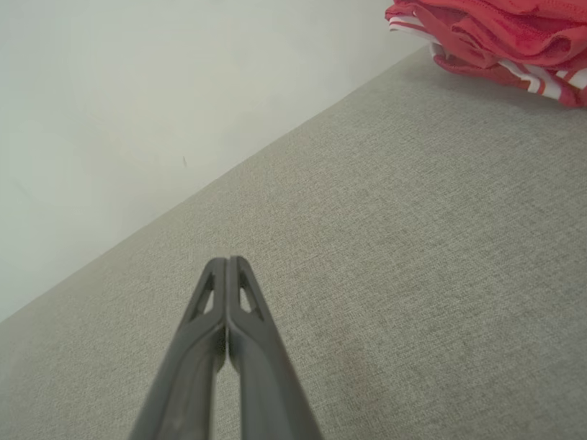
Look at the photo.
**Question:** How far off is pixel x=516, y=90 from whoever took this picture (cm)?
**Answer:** 27.6cm

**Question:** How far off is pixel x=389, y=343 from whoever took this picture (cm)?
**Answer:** 18.0cm

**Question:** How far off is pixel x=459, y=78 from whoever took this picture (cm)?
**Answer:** 32.7cm

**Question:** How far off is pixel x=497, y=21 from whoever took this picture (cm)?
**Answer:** 23.6cm

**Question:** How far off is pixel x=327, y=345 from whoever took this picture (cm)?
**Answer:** 19.1cm

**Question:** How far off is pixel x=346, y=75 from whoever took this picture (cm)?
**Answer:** 58.0cm

